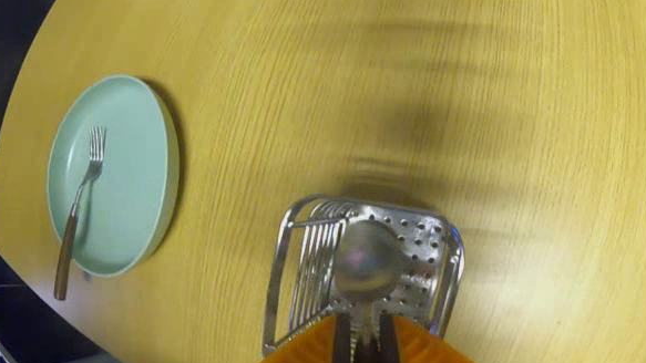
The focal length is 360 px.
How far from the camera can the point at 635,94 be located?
0.586ft

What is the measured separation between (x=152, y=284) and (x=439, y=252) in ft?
0.838

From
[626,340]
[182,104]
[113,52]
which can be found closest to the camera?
[626,340]

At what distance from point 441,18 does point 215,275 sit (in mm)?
289

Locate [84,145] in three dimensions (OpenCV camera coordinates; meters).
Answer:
(-0.267, -0.045, 0.340)

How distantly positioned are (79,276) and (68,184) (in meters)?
0.122

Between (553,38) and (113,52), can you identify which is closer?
(553,38)

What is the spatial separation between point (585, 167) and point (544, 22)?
0.128 metres

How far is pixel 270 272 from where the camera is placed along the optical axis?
0.260 meters

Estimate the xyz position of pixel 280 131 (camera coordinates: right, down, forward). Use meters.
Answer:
(-0.032, -0.043, 0.269)

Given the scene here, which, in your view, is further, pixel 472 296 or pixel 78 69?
pixel 78 69

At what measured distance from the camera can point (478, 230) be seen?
0.697 feet

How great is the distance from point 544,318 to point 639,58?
0.757 ft

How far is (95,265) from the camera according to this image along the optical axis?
0.305 meters

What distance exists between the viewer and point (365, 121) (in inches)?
9.73

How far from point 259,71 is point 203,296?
0.712ft

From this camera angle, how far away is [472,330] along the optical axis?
206 mm

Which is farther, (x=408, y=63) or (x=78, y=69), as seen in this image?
(x=78, y=69)

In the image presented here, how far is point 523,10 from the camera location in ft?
0.705

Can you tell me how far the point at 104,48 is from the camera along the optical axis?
0.375 metres

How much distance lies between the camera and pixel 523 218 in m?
0.203

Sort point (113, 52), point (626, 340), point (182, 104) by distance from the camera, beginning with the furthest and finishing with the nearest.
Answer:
point (113, 52)
point (182, 104)
point (626, 340)

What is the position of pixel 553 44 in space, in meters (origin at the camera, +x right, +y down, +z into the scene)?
(0.162, -0.114, 0.205)
